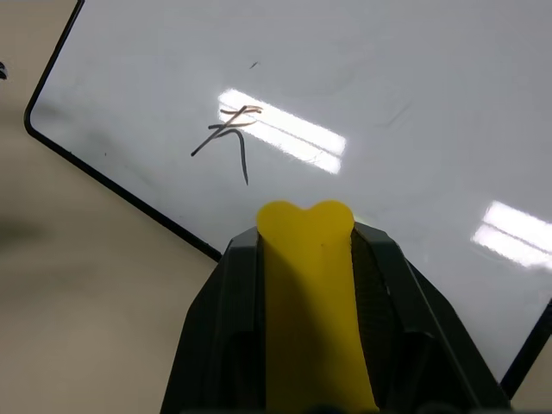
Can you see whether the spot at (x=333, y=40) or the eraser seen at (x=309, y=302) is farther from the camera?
the spot at (x=333, y=40)

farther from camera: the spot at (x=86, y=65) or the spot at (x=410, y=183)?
the spot at (x=86, y=65)

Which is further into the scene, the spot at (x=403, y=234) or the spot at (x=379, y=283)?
the spot at (x=403, y=234)

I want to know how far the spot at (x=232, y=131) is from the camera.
162 mm

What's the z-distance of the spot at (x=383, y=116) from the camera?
141 mm

